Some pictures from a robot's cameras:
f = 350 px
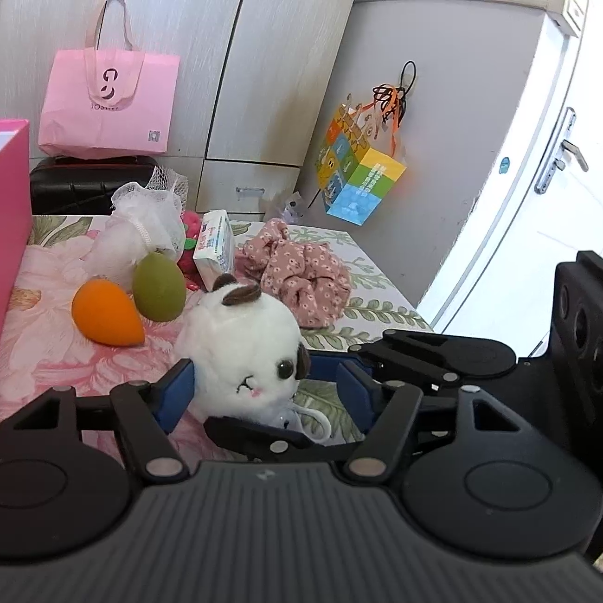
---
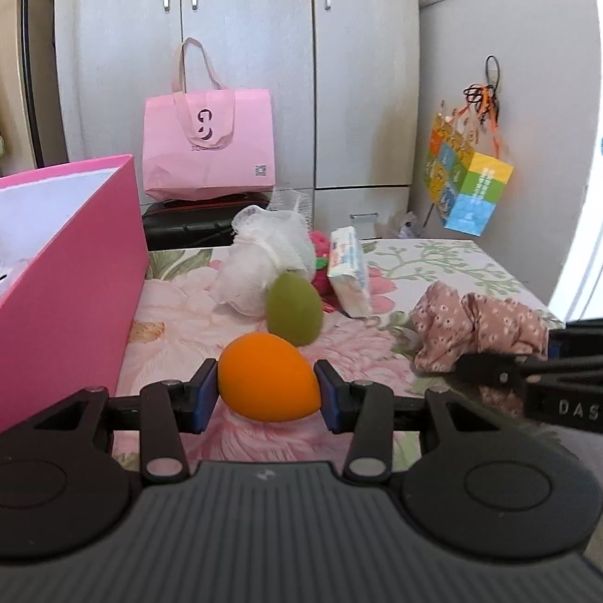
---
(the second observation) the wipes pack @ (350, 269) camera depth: 24 centimetres.
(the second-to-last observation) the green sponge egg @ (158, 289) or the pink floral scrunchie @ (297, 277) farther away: The pink floral scrunchie.
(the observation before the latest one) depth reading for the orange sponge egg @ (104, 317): 20 centimetres.
